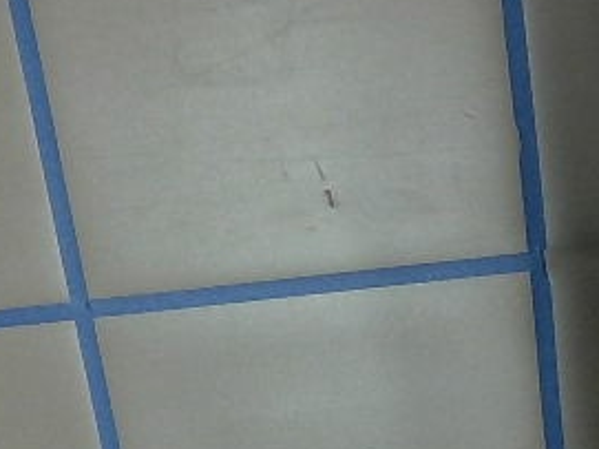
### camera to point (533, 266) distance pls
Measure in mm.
about 505 mm

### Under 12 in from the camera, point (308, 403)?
no

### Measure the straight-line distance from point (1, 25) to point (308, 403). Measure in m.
about 0.24 m

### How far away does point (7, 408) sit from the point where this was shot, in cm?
about 58 cm

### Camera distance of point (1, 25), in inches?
about 21 in

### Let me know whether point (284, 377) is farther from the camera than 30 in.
no

